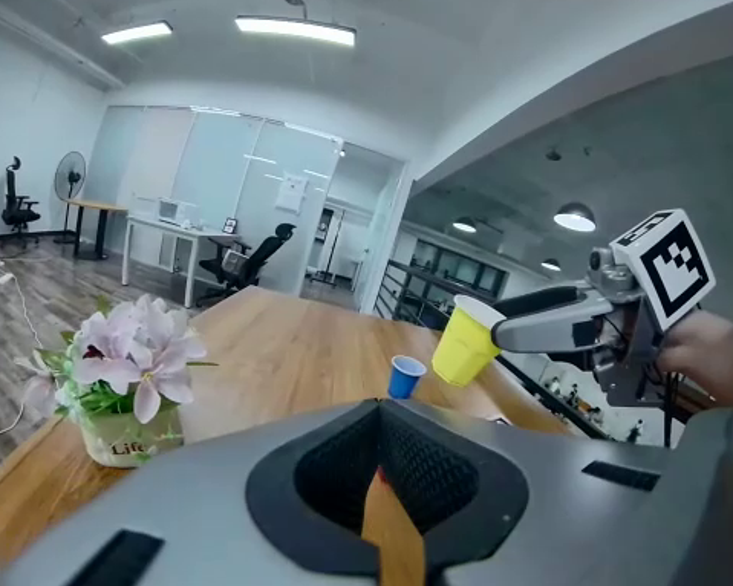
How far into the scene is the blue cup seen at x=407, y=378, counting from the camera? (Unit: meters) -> 0.448 meters
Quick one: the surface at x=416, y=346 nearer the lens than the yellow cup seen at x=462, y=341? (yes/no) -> no
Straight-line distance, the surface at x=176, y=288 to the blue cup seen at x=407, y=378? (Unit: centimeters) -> 316.7 centimeters
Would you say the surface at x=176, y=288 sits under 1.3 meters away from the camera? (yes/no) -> no
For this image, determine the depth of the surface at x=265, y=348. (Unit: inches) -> 20.2 inches
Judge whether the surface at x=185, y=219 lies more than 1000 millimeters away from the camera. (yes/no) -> yes
